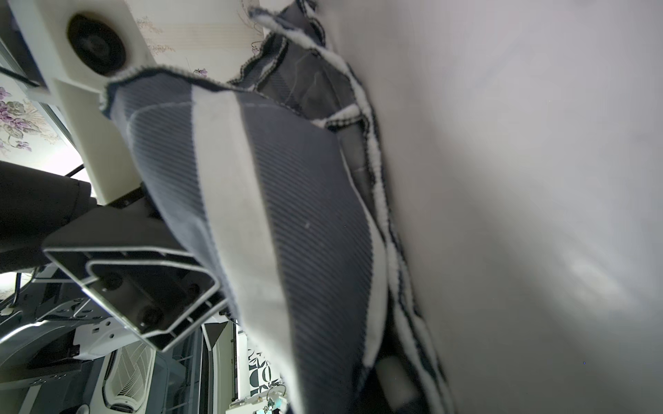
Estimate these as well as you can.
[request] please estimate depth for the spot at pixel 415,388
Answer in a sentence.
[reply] The spot at pixel 415,388 sits about 0.06 m away.
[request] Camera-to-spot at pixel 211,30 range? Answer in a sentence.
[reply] I'd say 0.43 m.
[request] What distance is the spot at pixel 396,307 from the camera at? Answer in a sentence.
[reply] It's roughly 0.07 m from the lens.
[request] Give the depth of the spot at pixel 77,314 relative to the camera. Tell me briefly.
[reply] About 0.21 m.
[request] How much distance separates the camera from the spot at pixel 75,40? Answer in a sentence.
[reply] Its depth is about 0.10 m.
